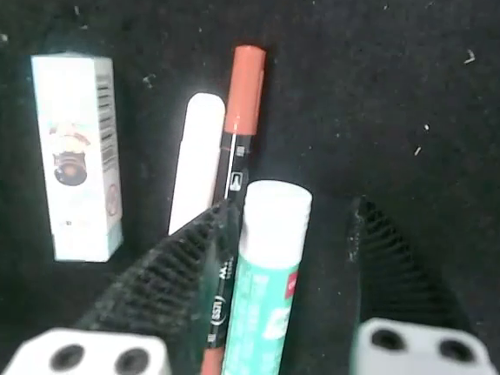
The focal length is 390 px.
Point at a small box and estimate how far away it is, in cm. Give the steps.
Location: (72, 83)
Edges: (71, 53), (88, 261)
Size in the image = √((88 - 71)² + (261 - 53)²) = 209 px
Real size ≈ 6.0 cm
Distance from the camera = focal length · real size / size in the image = 390 · 6.0 / 209 = 11.2 cm
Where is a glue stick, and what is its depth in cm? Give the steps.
Location: (277, 205)
Edges: (237, 275), (294, 284)
Size in the image = √((294 - 237)² + (284 - 275)²) = 58 px
Real size ≈ 1.8 cm
Distance from the camera = focal length · real size / size in the image = 390 · 1.8 / 58 = 12.1 cm
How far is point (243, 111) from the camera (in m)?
0.11
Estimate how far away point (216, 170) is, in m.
0.12
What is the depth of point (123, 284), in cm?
9.2
